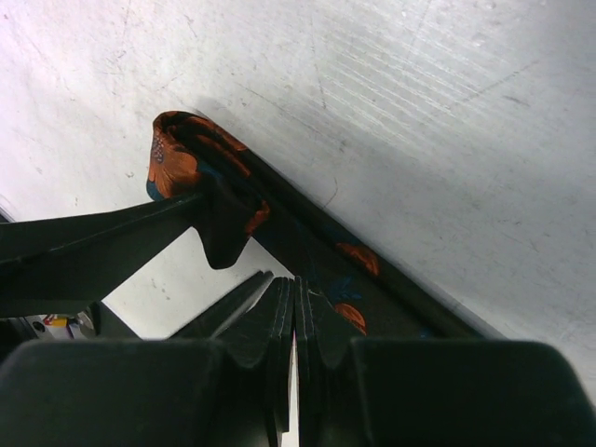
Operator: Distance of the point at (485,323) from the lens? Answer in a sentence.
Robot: It's about 14.4 centimetres away.
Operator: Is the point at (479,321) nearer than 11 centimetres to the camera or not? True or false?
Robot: false
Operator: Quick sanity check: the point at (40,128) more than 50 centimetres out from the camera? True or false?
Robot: false
